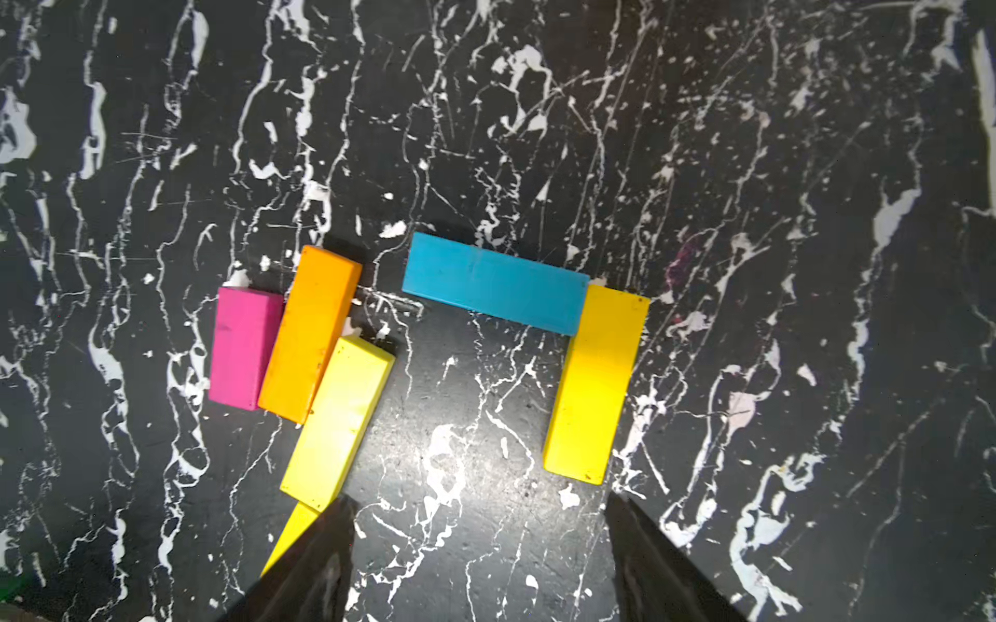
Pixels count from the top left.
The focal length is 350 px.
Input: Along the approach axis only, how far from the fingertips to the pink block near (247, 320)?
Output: 103 millimetres
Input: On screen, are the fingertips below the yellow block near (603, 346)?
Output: yes
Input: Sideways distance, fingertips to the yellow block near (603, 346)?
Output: 56 millimetres right
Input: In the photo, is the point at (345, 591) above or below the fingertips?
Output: below
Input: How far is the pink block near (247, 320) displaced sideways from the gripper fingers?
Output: 129 millimetres left
